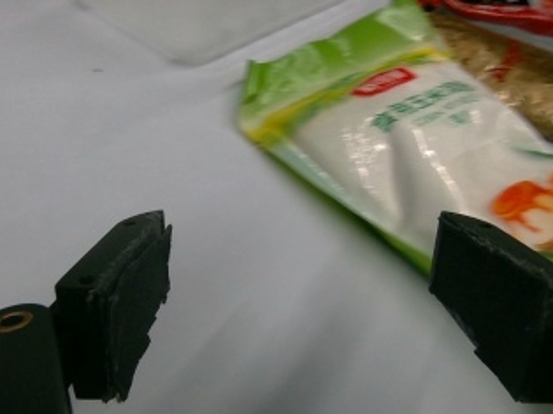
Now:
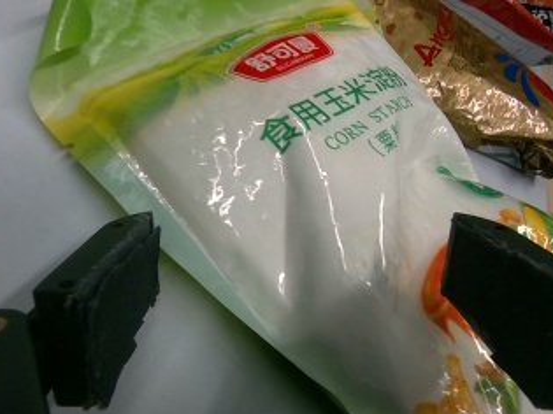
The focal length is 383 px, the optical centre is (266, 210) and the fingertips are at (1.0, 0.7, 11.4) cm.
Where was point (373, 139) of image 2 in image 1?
[448, 118]
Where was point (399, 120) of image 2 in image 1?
[466, 108]
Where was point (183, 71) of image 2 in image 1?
[320, 98]
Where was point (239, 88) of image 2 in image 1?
[355, 102]
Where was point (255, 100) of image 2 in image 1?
[366, 107]
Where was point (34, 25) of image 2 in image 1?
[237, 85]
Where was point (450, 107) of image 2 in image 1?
[528, 110]
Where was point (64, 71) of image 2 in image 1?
[250, 107]
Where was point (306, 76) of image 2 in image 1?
[398, 91]
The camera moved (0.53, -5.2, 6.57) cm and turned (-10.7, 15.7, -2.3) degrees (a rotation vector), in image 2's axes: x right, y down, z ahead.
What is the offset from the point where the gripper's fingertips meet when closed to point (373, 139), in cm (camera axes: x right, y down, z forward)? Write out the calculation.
In image 1: (448, 118)
Lens distortion: small
Corrected for the turn = (448, 118) rotated by (10.7, -15.7, 2.3) degrees = (343, 55)
Shift in y = 55 - 139 = -84 px
Pixels from centre = 55 - 210 = -155 px
Depth = (focal length * move down - pixels from centre * move ahead) / shift = (383 * (-5.2) - (-155) * 6.57) / (-84) = (-1991.6 - (-1018.35)) / (-84) = -973.25 / (-84) = 11.6 cm
Right of the camera = (x - centre x) * depth / focal length = (373 - 266) * 11.6 / 383 = 3.2 cm
Down from the camera = (y - centre y) * depth / focal length = (139 - 210) * 11.6 / 383 = -2.2 cm
From the fingertips = (right, down, depth) - fingertips = (3.2, -2.2, 11.6) - (1.0, 0.7, 11.4) = (2.2, -2.9, 0.2) cm
Between the fingers? no
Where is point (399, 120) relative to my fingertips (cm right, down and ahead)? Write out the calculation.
In image 1: (466, 108)
Lens distortion: small
Corrected for the turn = (466, 108) rotated by (10.7, -15.7, 2.3) degrees = (360, 47)
Shift in y = 47 - 120 = -73 px
Pixels from centre = 47 - 210 = -163 px
Depth = (focal length * move down - pixels from centre * move ahead) / shift = (383 * (-5.2) - (-163) * 6.57) / (-73) = (-1991.6 - (-1070.91)) / (-73) = -920.69 / (-73) = 12.6 cm
Right of the camera = (x - centre x) * depth / focal length = (399 - 266) * 12.6 / 383 = 4.4 cm
Down from the camera = (y - centre y) * depth / focal length = (120 - 210) * 12.6 / 383 = -3.0 cm
From the fingertips = (right, down, depth) - fingertips = (4.4, -3.0, 12.6) - (1.0, 0.7, 11.4) = (3.4, -3.7, 1.2) cm
Between the fingers? no
